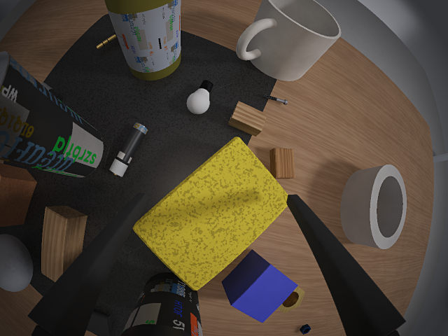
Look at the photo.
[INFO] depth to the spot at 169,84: 17.7 cm.
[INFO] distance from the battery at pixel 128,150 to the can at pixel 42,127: 8.3 cm.
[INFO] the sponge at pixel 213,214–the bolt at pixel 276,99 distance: 14.2 cm.
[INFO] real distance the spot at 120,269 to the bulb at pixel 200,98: 18.0 cm.
